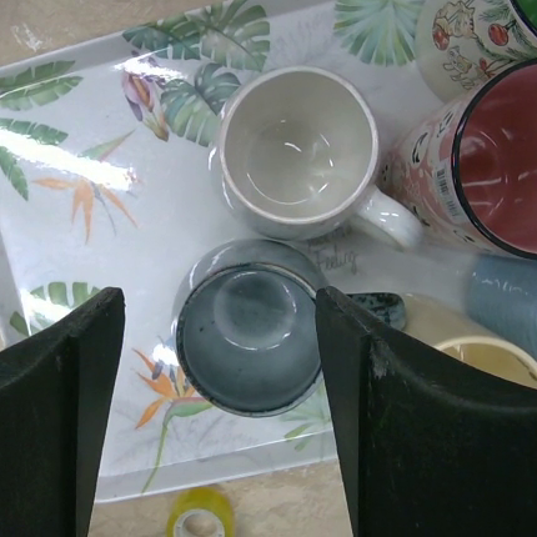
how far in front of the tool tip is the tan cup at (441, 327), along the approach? 43 millimeters.
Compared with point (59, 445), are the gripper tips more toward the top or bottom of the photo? Top.
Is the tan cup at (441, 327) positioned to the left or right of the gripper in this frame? Right.
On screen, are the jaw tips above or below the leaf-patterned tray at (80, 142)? Below.
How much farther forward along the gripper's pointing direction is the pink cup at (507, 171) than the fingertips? 136 millimeters.
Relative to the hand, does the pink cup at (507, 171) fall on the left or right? Right.
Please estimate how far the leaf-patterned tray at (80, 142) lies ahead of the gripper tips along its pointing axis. 184 millimeters.
